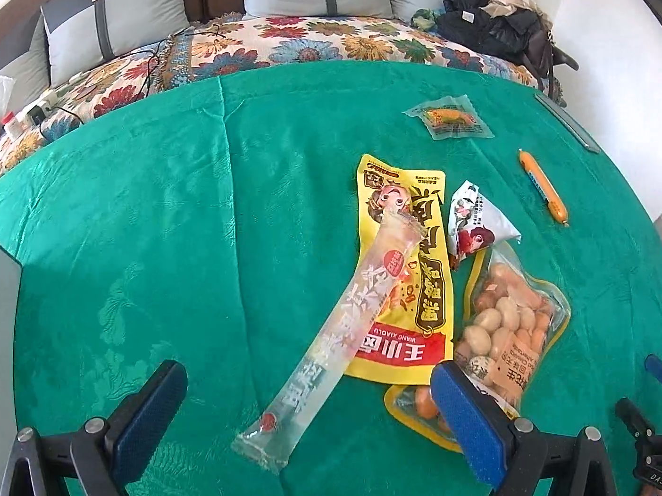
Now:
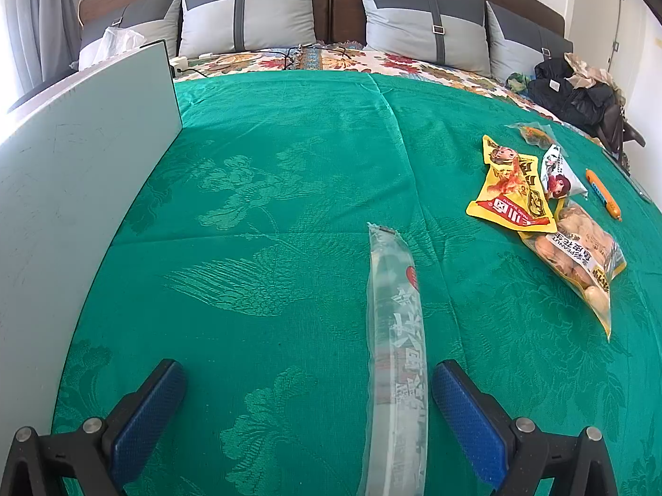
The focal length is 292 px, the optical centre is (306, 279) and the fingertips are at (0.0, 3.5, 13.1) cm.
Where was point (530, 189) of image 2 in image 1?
[425, 267]
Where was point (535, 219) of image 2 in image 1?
[427, 336]
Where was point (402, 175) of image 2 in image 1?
[230, 316]
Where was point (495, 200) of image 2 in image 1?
[362, 337]
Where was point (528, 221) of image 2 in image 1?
[414, 348]
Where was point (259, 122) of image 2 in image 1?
[81, 244]
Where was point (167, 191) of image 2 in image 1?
[31, 389]
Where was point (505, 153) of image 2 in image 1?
[390, 199]
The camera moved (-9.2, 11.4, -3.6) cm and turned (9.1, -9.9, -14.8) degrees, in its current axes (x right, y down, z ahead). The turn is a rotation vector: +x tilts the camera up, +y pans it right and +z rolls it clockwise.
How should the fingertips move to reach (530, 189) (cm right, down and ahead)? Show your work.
Match in image 1: (425, 267)
Lens distortion: too large to triangulate
Estimated depth ≈ 17.1 cm
Right of the camera ≈ 17.6 cm
Down from the camera ≈ -7.1 cm
Offset = (right, down, depth) − fingertips = (17.6, -7.1, 17.1) − (0.0, 3.5, 13.1) = (17.6, -10.6, 4.0) cm
Between the fingers? no
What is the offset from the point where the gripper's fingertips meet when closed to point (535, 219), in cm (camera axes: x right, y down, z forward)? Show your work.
Match in image 1: (427, 336)
Lens distortion: too large to triangulate
Estimated depth ≈ 16.0 cm
Right of the camera ≈ 16.7 cm
Down from the camera ≈ -4.4 cm
Offset = (right, down, depth) − fingertips = (16.7, -4.4, 16.0) − (0.0, 3.5, 13.1) = (16.7, -7.9, 2.9) cm
Between the fingers? no
